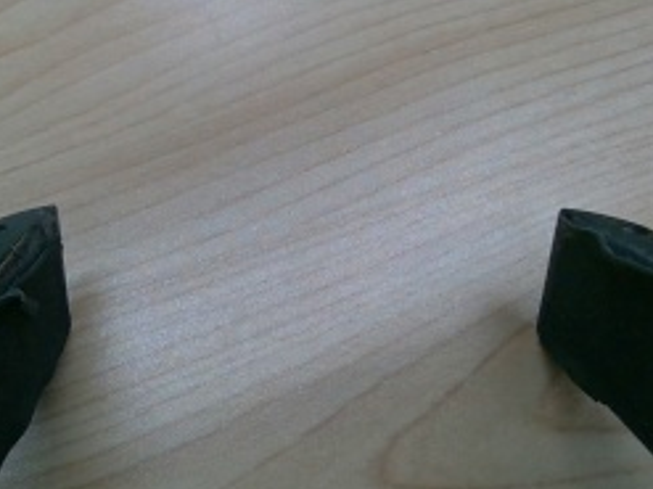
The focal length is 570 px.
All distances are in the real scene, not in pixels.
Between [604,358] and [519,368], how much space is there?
1.06 inches

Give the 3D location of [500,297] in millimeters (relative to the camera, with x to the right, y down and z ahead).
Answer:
(31, 9, 108)

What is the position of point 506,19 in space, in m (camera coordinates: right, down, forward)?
(0.041, -0.052, 0.138)

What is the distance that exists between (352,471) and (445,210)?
5.1 centimetres

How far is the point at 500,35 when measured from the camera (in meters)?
0.14

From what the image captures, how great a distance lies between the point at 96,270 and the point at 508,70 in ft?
0.32

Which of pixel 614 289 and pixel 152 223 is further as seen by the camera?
pixel 152 223

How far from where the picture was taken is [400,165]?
11.7 cm

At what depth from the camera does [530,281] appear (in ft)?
0.36

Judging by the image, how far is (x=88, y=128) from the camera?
0.11 metres

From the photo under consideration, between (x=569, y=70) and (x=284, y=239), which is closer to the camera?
(x=284, y=239)

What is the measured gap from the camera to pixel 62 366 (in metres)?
0.09

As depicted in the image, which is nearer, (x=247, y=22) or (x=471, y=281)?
(x=471, y=281)

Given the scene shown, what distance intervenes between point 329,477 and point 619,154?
0.286ft

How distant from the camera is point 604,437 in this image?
0.10 meters

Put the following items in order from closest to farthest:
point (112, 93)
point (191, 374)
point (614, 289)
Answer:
point (614, 289) < point (191, 374) < point (112, 93)

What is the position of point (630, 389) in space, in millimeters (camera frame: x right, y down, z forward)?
(35, 17, 74)

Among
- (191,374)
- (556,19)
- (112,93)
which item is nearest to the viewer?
(191,374)

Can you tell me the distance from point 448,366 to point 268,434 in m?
0.03

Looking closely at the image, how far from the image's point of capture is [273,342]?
9.9 centimetres

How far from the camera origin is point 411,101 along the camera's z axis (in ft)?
0.41

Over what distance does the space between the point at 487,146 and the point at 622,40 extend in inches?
1.83

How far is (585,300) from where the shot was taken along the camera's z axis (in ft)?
0.26
